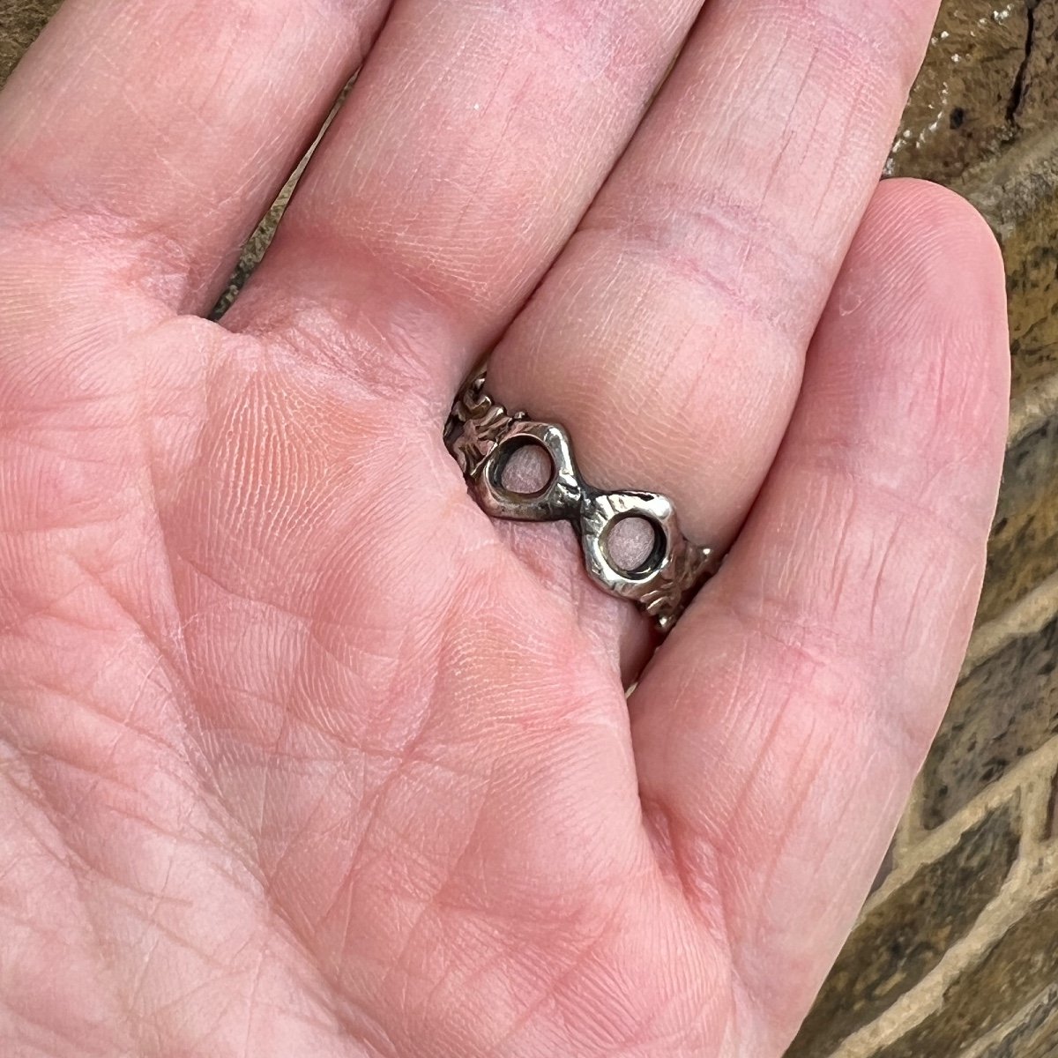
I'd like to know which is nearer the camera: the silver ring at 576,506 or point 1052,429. The silver ring at 576,506.
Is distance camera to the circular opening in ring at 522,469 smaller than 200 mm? Yes.
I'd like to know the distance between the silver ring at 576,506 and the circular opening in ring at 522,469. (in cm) About 0.4 cm.
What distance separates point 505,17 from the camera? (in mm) About 119 mm.
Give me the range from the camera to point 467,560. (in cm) About 11.4 cm.
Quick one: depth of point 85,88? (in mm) About 116 mm.
